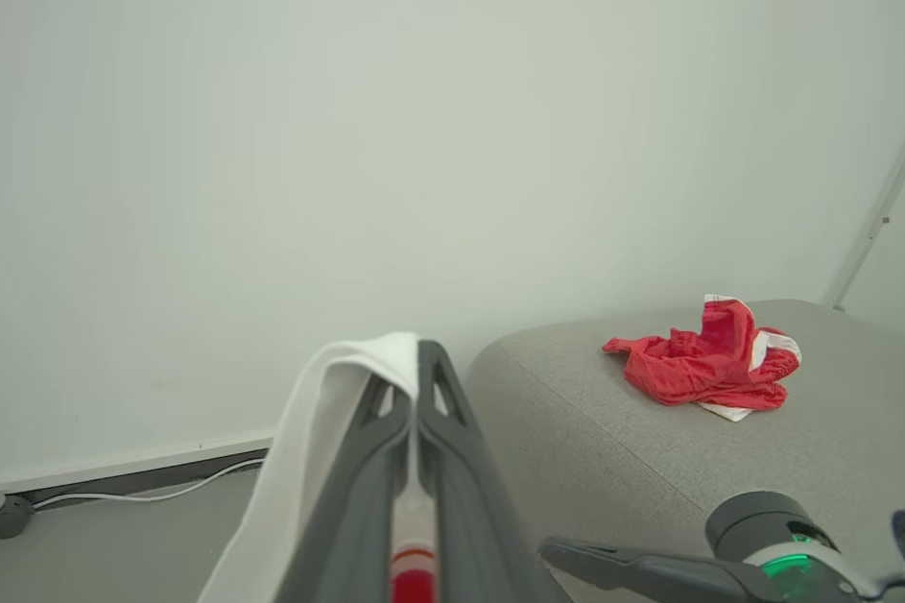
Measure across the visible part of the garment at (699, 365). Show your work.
True span ≈ 13.6 cm
Opposite edges: (671, 404), (744, 305)
Span in pixels = √((744 − 671)² + (404 − 305)²) = 123 px
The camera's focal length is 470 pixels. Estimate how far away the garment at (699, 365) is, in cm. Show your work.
Depth = focal length × true span / span in pixels = 470 × 13.6 / 123 = 52.0 cm
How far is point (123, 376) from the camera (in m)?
0.62
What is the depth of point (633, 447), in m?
0.50
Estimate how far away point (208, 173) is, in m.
0.55
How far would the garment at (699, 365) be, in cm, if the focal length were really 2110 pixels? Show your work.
Depth = focal length × true span / span in pixels = 2110 × 13.6 / 123 = 233.3 cm
